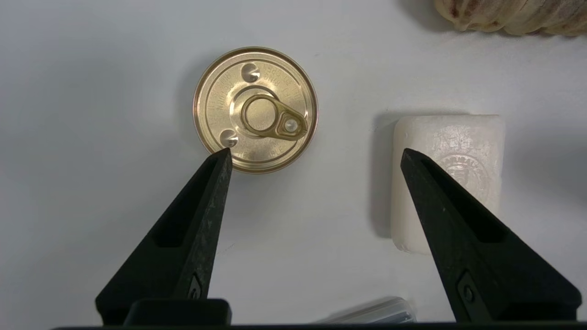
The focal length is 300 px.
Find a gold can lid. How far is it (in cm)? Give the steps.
Pixel: (255, 103)
Endpoints: (203, 74), (308, 144)
Size in pixels = sqrt((308 - 203)^2 + (144 - 74)^2) = 126 px
Real size: about 6.7 cm
Depth = focal length * real size / size in pixels = 300 * 6.7 / 126 = 16.0 cm
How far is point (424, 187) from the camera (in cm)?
10.6
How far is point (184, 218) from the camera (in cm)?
8.6
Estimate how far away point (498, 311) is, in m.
0.066
